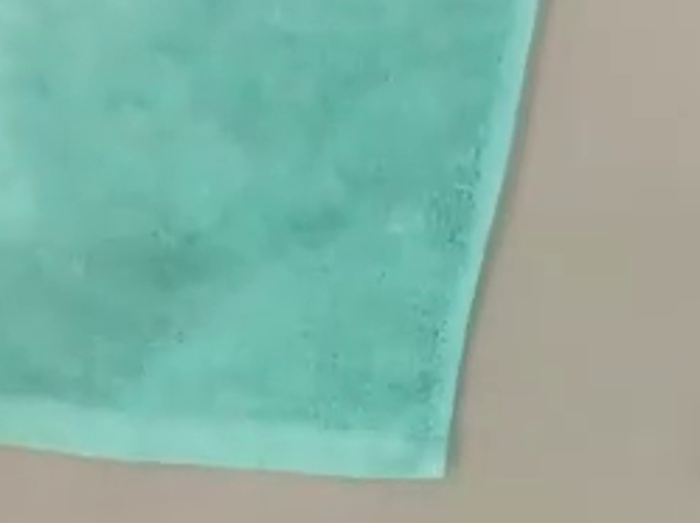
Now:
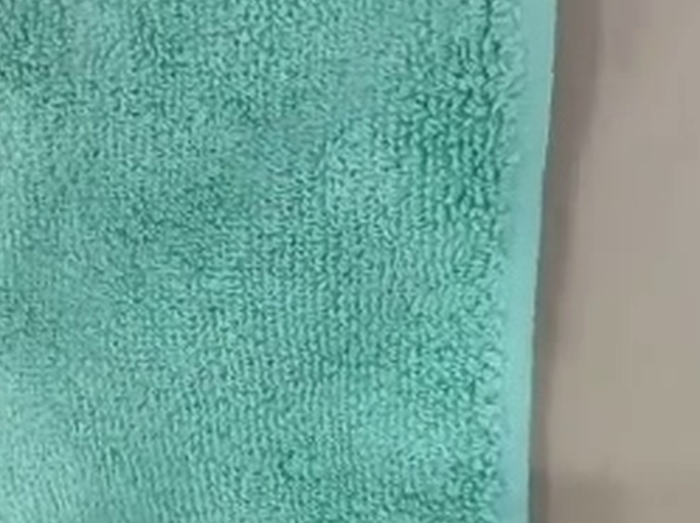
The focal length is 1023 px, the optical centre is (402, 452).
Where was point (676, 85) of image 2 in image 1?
[557, 199]
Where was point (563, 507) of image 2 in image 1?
[472, 403]
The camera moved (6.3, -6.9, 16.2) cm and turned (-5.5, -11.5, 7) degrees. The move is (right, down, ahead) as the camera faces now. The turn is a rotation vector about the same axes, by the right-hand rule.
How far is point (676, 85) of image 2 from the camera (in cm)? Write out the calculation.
Same point in image 1: (557, 199)
Lens distortion: too large to triangulate
Depth ≈ 16.0 cm
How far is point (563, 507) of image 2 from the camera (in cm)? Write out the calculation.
Same point in image 1: (472, 403)
Lens distortion: small
Corrected for the turn = (472, 403) rotated by (5.5, 11.5, -7) degrees = (672, 279)
Parallax in y = 279 - 507 = -228 px
Pixels from centre = 279 - 452 = -173 px
Depth = (focal length * move down - pixels from centre * move ahead) / parallax = (1023 * (-6.9) - (-173) * 16.2) / (-228) = (-7058.7 - (-2802.6)) / (-228) = -4256.1 / (-228) = 18.7 cm
